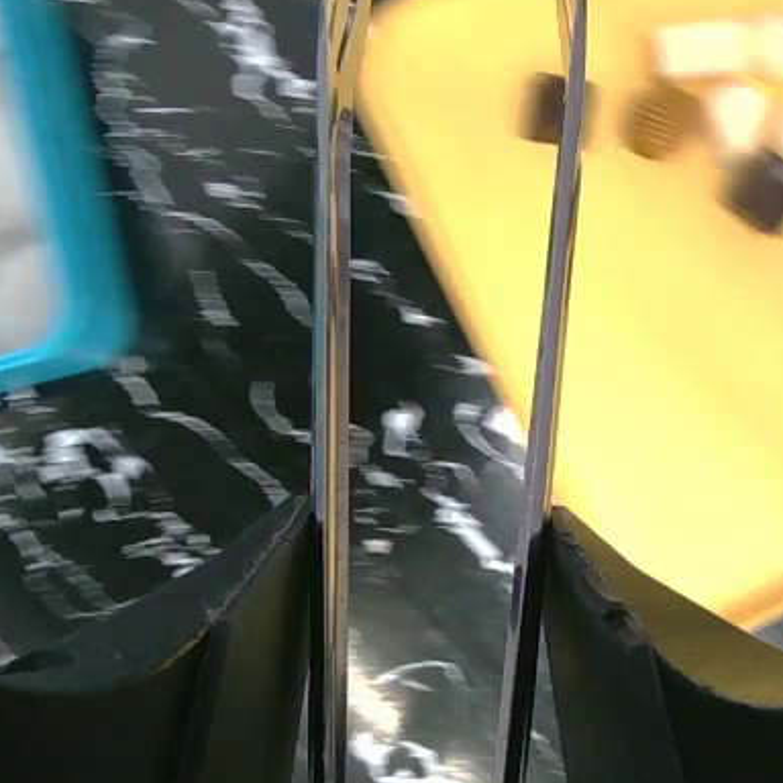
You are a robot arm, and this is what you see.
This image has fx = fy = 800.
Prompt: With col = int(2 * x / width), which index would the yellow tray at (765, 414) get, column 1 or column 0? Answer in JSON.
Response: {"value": "column 1"}

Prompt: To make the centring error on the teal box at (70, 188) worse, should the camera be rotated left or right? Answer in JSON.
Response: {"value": "right"}

